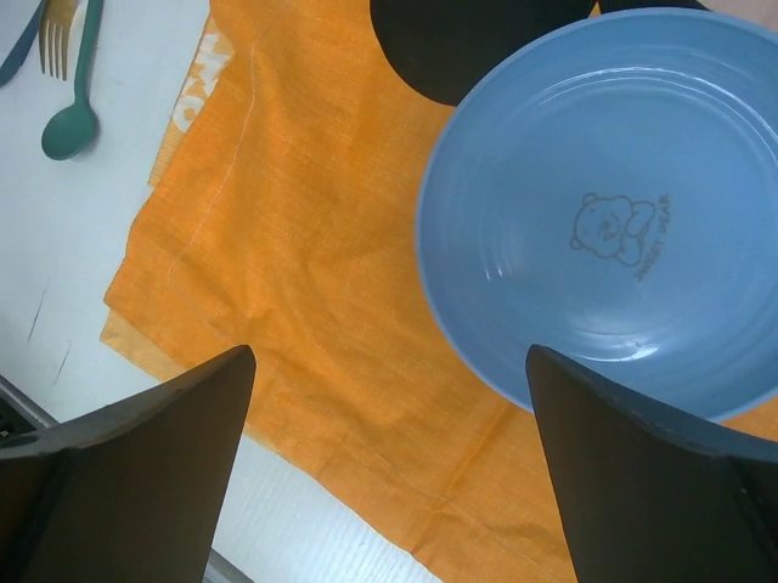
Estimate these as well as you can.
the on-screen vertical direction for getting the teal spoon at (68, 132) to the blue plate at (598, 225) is down
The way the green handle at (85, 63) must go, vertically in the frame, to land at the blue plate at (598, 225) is down.
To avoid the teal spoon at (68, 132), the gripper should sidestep right.
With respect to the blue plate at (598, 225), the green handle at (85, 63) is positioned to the left in the frame.
